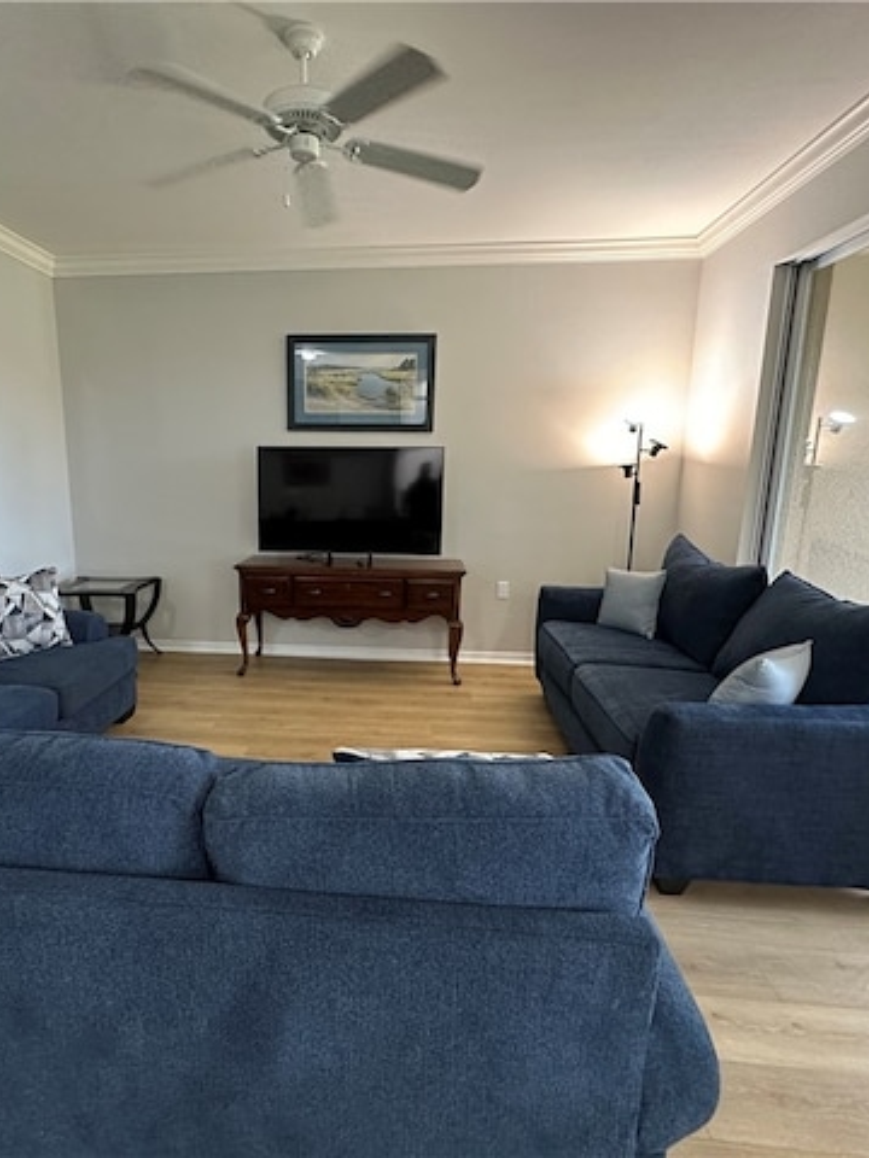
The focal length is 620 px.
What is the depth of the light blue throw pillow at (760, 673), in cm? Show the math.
Edge pixels: (710, 695), (810, 669)
True size ~ 32.7 cm
Size in the image = sqrt((810 - 710)**2 + (695 - 669)**2) = 103 px
Depth = focal length * true size / size in the image = 620 * 32.7 / 103 = 196.8 cm
